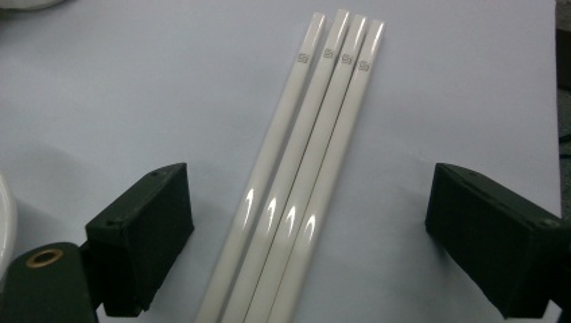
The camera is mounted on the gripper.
Is the distance from the camera to the spot at pixel column 379, row 237 smaller than the distance from the camera to the spot at pixel column 392, row 74? Yes
Find the depth of the spot at pixel column 484, row 47. Reply in plain English. The spot at pixel column 484, row 47 is at a depth of 14.0 centimetres.
How far apart are the spot at pixel column 379, row 190 and the spot at pixel column 392, row 74 in real space, point to point? Reply in plain English. The distance from the spot at pixel column 379, row 190 to the spot at pixel column 392, row 74 is 5.7 centimetres.
What's the as-the-crow-flies distance from the spot at pixel column 84, row 186 to the spot at pixel column 486, row 264? Reply in plain English. The distance of the spot at pixel column 84, row 186 from the spot at pixel column 486, row 264 is about 12.9 centimetres.
Tell me the distance from the viewpoint to the spot at pixel column 379, row 190. Reply in plain English. The distance from the camera to the spot at pixel column 379, row 190 comes out to 10.7 centimetres.
Depth estimate for the spot at pixel column 288, row 298, please. Reply in plain English. The scene depth at the spot at pixel column 288, row 298 is 8.6 centimetres.
i need the depth for the spot at pixel column 84, row 186
Reply in plain English. The z-distance from the camera to the spot at pixel column 84, row 186 is 10.7 centimetres.
